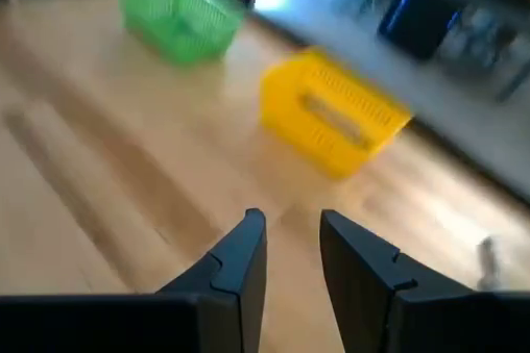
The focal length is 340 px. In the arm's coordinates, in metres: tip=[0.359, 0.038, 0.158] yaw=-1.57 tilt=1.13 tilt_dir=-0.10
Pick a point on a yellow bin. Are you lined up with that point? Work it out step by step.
Yellow bin: pixel (336, 110)
Where the gripper would land, going straight down: below the picture
Error right in the picture ≈ 0.117 m
Error up in the picture ≈ 0.297 m
Picture right, in the arm's axes = (cos(yaw), sin(yaw)) = (cos(-1.57), sin(-1.57)) = (0.001, -1.000)
Picture up, in the arm's axes = (-sin(yaw), cos(yaw)) = (1.000, 0.001)
Move = error right × picture right + error up × picture up = 0.117 × (0.001, -1.000) + 0.297 × (1.000, 0.001) = (0.297, -0.117) m
Goal = tip + move = (0.359, 0.038) + (0.297, -0.117) = (0.656, -0.079) m
Length of the move = √(0.297² + (-0.117)²) = 0.319 m
Lined up (within 0.02 m)? 0.319 ≥ 0.02, so no
